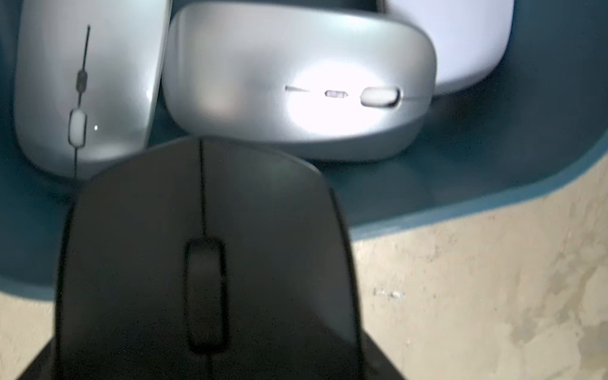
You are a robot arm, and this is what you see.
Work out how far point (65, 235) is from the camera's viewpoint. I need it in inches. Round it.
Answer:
Around 3 inches.
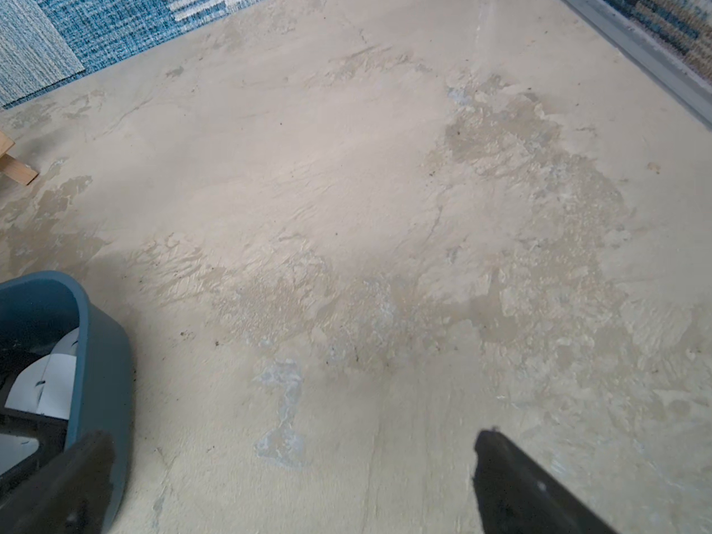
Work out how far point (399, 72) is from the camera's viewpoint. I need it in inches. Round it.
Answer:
Around 14 inches.
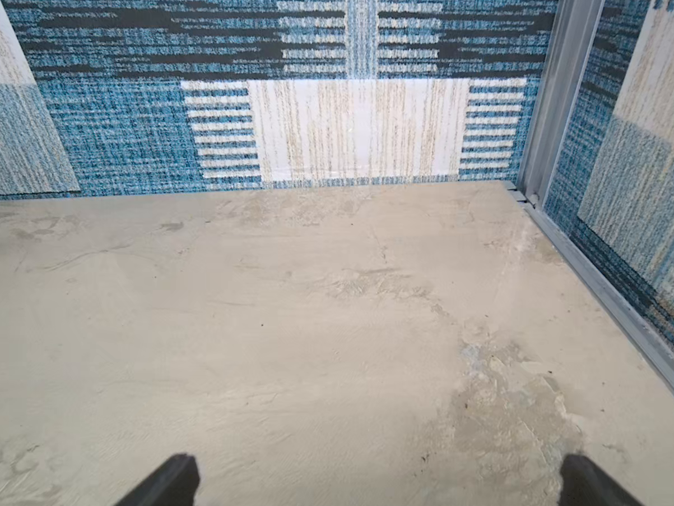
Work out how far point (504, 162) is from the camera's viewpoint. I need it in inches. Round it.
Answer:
Around 19 inches.
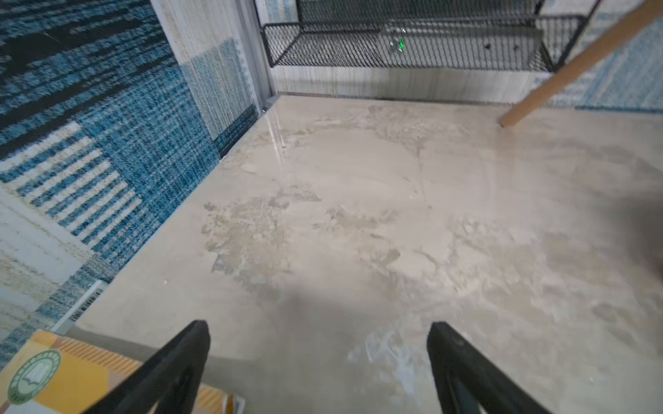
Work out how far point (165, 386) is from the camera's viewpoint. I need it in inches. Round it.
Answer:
Around 3 inches.
